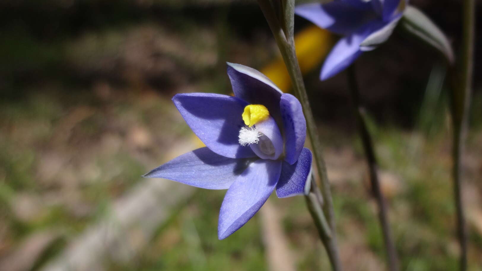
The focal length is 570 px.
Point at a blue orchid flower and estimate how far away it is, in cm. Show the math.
Pixel: (243, 146)
Endpoints: (228, 235), (257, 70)
Size in the image = sqrt((257 - 228)^2 + (235 - 70)^2) = 168 px
Actual size: about 3.0 cm
Depth = focal length * actual size / size in the image = 570 * 3.0 / 168 = 10.2 cm
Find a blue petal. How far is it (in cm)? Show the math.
Pixel: (201, 169)
Endpoints: (144, 175), (248, 165)
Size in the image = sqrt((248 - 144)^2 + (175 - 165)^2) = 104 px
Actual size: about 1.9 cm
Depth = focal length * actual size / size in the image = 570 * 1.9 / 104 = 10.4 cm
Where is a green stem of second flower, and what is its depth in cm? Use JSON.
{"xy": [381, 208], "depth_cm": 14.4}
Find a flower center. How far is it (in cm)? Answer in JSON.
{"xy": [252, 130], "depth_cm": 10.4}
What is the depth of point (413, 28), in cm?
11.8
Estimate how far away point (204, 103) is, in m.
0.102
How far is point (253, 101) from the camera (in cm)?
10.6
